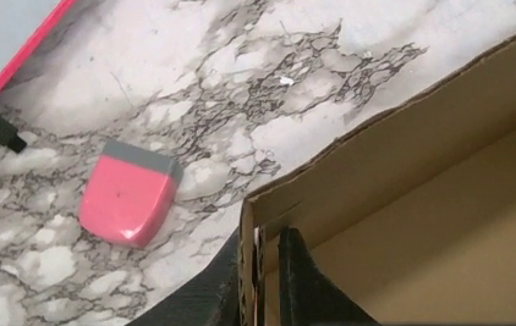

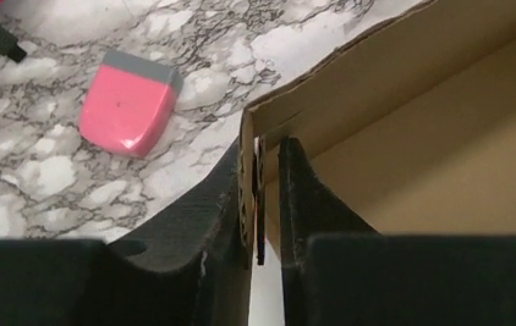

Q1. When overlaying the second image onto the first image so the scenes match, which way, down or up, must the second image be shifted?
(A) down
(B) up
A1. A

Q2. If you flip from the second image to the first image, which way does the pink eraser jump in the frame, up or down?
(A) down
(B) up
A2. A

